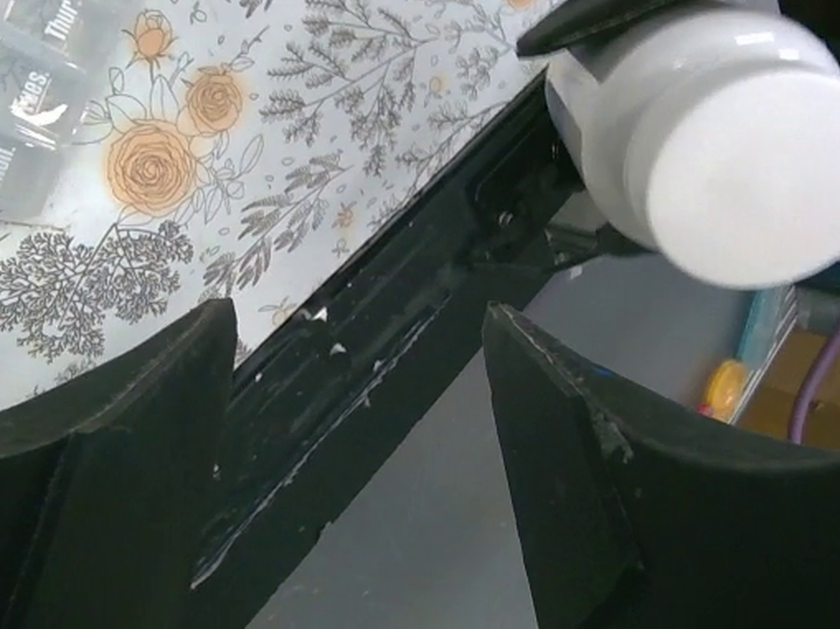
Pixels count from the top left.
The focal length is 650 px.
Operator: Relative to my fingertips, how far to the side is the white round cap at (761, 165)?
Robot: 6.6 centimeters right
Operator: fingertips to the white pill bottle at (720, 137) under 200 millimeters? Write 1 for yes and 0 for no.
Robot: 1
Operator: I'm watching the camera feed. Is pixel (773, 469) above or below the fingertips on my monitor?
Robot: below
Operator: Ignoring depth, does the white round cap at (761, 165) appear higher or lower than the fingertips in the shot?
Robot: higher
